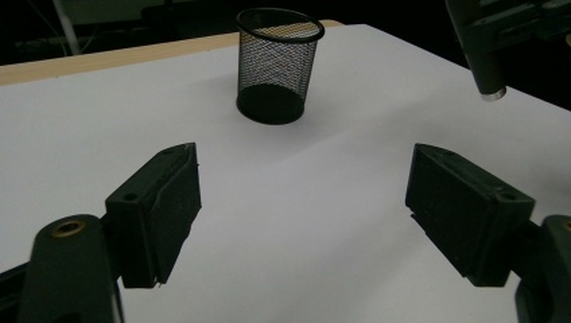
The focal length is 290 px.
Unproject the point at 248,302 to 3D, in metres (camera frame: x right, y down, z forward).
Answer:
(-0.024, 0.091, 0.188)

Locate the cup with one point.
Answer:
(278, 63)

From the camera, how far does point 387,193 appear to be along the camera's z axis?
0.278 meters

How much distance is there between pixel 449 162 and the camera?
0.288ft

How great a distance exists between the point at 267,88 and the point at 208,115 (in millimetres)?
77

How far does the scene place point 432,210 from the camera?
0.092 metres

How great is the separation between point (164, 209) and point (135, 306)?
0.138 m

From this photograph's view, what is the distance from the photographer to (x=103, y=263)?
0.181 ft

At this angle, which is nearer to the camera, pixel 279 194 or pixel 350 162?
pixel 279 194

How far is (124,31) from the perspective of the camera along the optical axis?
1.812 m

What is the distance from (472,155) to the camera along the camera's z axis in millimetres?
342

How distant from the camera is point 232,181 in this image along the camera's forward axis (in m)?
0.262

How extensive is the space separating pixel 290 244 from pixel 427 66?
454mm

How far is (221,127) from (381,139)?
183 millimetres

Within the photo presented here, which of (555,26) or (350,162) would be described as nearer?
(555,26)

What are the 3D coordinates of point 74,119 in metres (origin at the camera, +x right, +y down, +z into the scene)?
(-0.213, -0.043, 0.294)

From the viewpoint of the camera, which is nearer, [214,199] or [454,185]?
[454,185]

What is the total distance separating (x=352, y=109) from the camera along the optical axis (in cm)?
37.9
